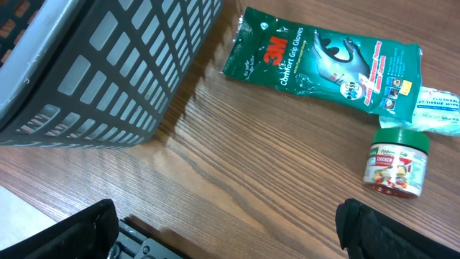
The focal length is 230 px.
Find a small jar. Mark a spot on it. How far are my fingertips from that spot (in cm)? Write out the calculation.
Where the fingertips would meet: at (228, 212), depth ≈ 9.5 cm
Small jar: at (397, 162), depth ≈ 30.3 cm
Forward = object depth − fingertip depth = 30.3 − 9.5 = 20.8 cm
Right of the fingertips ≈ 21.9 cm
Down from the fingertips ≈ 0.8 cm
Distance = √(forward² + right² + down²) = √(20.8² + 21.9² + 0.8²) = 30.2 cm
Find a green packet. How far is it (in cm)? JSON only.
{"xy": [315, 61], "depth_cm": 38.1}
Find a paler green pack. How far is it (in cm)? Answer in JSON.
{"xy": [435, 111], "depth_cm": 33.9}
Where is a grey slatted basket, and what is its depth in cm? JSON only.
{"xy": [108, 65], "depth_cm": 18.1}
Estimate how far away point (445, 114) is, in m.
0.33
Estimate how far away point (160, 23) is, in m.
0.22
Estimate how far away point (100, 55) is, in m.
0.17
